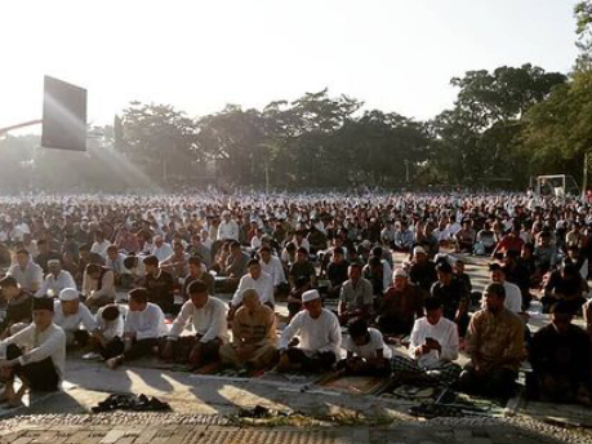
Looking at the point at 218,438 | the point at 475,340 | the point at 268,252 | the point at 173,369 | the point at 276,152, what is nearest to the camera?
the point at 218,438

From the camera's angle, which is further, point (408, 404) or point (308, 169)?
point (308, 169)

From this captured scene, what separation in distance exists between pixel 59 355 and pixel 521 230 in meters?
11.4

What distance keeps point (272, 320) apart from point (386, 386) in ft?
5.19

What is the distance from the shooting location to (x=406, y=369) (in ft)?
22.4

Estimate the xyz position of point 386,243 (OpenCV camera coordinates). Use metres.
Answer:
(2.39, 0.56, 18.28)

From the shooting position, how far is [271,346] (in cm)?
743

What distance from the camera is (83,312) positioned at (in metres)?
8.33

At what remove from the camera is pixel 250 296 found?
7556 millimetres

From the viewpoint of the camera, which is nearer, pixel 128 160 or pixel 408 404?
pixel 408 404

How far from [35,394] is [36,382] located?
106 mm

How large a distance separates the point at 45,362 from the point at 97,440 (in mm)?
1573

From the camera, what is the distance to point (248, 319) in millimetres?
7566

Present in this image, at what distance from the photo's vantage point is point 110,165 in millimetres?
50982

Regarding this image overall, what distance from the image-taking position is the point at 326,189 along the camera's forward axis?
47780 mm

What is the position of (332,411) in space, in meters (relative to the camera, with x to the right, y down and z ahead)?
(0.32, 1.64, 6.04)

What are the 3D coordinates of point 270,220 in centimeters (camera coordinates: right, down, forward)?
(-72, -6, 1995)

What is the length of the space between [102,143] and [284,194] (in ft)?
66.1

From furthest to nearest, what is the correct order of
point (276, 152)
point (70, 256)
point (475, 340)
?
point (276, 152) > point (70, 256) > point (475, 340)

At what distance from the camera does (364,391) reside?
649 cm

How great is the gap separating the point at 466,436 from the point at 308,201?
99.2 feet

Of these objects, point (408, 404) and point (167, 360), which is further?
point (167, 360)

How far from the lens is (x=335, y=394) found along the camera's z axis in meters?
6.48
